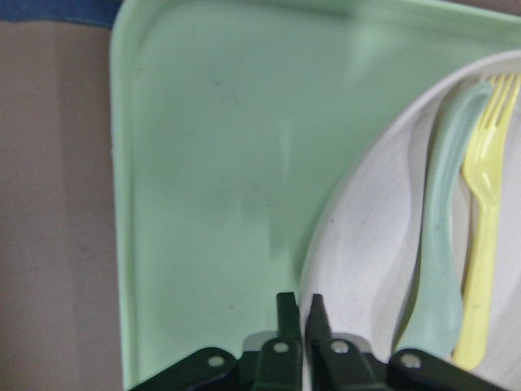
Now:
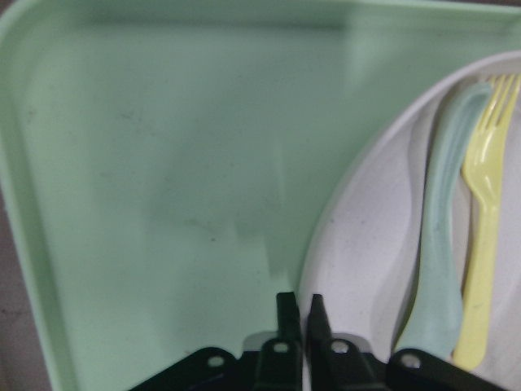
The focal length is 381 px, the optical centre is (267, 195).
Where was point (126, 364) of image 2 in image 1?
[161, 299]
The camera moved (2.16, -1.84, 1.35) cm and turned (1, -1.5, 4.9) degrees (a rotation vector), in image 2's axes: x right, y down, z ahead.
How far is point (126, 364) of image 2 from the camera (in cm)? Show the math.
In image 1: (161, 299)
Lens distortion: small
Without the rotation = (161, 299) rotated by (-1, 1.5, -4.9) degrees = (181, 314)
Disparity in x = 181 - 126 = 55 px
Pixels from centre = 181 - 267 = -86 px
Depth = (focal length * move right - pixels from centre * move ahead) / disparity = (381 * 2.16 - (-86) * 1.35) / 55 = (822.96 - (-116.1)) / 55 = 939.06 / 55 = 17.1 cm
